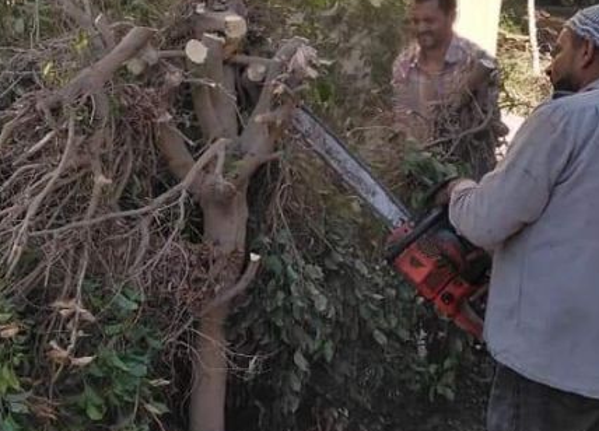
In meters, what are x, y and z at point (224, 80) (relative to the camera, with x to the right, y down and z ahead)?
(-0.23, -0.41, 3.16)

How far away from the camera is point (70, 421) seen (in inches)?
108

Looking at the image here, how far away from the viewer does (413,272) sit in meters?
2.92

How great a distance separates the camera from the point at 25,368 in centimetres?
272

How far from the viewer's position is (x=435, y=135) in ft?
13.5

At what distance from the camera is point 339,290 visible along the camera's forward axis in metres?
3.38

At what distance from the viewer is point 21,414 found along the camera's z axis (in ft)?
8.57

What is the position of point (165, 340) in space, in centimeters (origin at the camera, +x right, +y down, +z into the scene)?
(-38, 36, 295)

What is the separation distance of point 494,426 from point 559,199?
2.08 feet

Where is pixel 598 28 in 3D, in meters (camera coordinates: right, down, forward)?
(0.74, -0.47, 2.61)

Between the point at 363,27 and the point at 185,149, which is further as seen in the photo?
the point at 363,27

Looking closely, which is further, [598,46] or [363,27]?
[363,27]

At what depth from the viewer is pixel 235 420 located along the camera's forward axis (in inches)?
140

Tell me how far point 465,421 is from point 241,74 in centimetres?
176

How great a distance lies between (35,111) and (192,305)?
2.34ft

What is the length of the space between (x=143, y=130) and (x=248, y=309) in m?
0.67

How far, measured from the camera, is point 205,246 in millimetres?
3082

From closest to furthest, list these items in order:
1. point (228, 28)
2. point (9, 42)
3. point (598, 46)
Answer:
point (598, 46), point (228, 28), point (9, 42)

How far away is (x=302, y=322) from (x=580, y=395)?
0.95m

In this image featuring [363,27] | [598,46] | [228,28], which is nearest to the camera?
[598,46]

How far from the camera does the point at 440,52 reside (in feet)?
15.3

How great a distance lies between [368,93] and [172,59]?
1.57 meters

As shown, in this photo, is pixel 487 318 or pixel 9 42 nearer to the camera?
pixel 487 318
